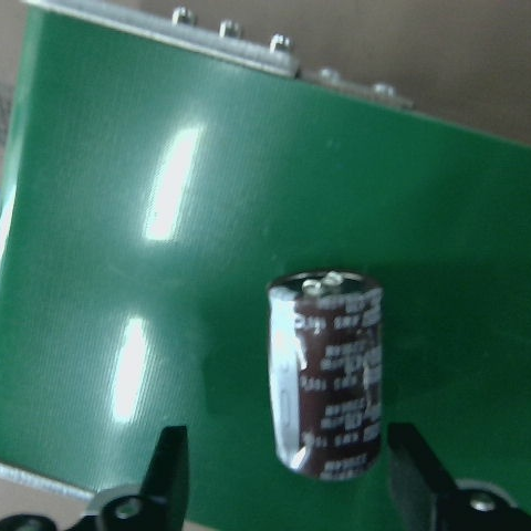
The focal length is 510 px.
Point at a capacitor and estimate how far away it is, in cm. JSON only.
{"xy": [326, 375], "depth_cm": 12.4}
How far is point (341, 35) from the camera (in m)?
0.20
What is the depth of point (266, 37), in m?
0.20
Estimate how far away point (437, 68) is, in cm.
19.7
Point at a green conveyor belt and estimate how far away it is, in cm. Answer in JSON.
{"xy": [111, 221], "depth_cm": 15.4}
